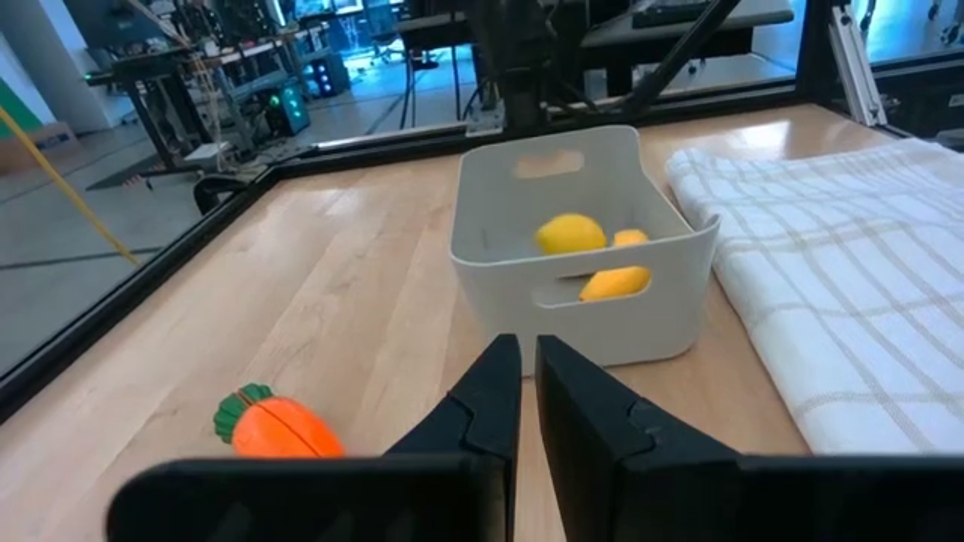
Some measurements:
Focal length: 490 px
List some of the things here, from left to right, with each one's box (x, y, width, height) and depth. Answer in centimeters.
- black office desk: [86, 51, 126, 127]; 344.1 cm
- orange toy carrot: [214, 384, 131, 74]; 24.0 cm
- black computer tower: [261, 83, 49, 54]; 403.0 cm
- black computer tower: [310, 53, 41, 45]; 456.2 cm
- white striped cloth: [667, 140, 297, 313]; 28.7 cm

